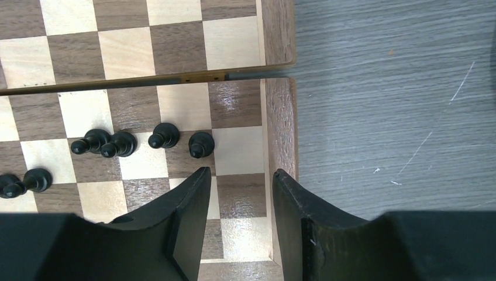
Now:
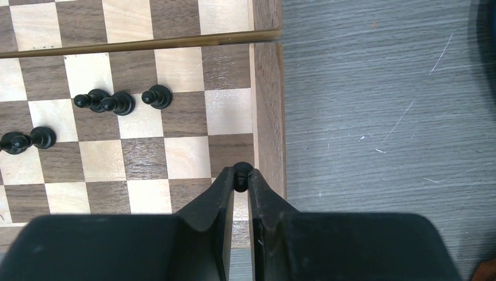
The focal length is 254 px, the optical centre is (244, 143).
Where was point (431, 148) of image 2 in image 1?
[449, 179]
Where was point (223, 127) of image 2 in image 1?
[233, 167]
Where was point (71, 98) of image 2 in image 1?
[67, 138]
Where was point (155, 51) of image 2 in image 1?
[157, 88]
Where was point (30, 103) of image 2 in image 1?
[23, 143]
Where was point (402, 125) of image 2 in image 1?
[419, 156]
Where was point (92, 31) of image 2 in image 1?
[88, 67]
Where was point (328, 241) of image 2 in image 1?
on the gripper
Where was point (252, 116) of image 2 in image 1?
[263, 156]
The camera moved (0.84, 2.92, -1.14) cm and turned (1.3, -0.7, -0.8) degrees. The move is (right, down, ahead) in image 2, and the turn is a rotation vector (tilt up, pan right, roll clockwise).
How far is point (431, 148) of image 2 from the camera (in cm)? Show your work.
Match in image 1: (449, 179)
Lens distortion: small
With the camera's turn undone = (449, 179) rotated by (-1.3, 0.7, 0.8) degrees = (454, 188)
Disparity in y = 188 - 148 = 40 px
Pixels from centre = 188 - 143 = 45 px
Depth = (focal length * move down - pixels from centre * move ahead) / disparity = (254 * 2.92 - 45 * (-1.14)) / 40 = (741.68 - (-51.3)) / 40 = 792.98 / 40 = 19.8 cm
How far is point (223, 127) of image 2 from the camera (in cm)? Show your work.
Match in image 1: (233, 167)
Lens distortion: small
With the camera's turn undone = (233, 167) rotated by (-1.3, 0.7, 0.8) degrees = (236, 173)
Disparity in y = 173 - 127 = 46 px
Pixels from centre = 173 - 143 = 30 px
Depth = (focal length * move down - pixels from centre * move ahead) / disparity = (254 * 2.92 - 30 * (-1.14)) / 46 = (741.68 - (-34.2)) / 46 = 775.88 / 46 = 16.9 cm
